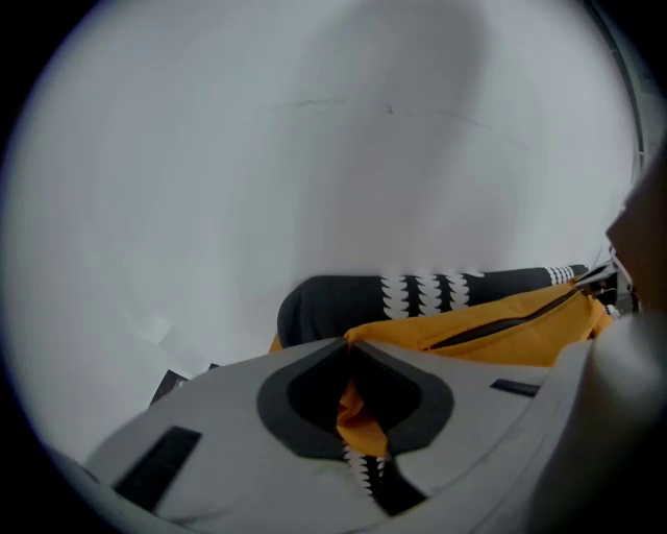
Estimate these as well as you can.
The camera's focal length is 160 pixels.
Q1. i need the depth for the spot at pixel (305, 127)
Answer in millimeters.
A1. Approximately 165 mm.

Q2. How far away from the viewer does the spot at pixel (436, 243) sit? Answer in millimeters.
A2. Approximately 247 mm.

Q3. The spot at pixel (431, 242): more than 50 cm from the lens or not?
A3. No.

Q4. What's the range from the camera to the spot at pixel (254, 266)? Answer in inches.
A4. Approximately 10.2 in.

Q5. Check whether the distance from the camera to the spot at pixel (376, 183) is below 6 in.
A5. No.

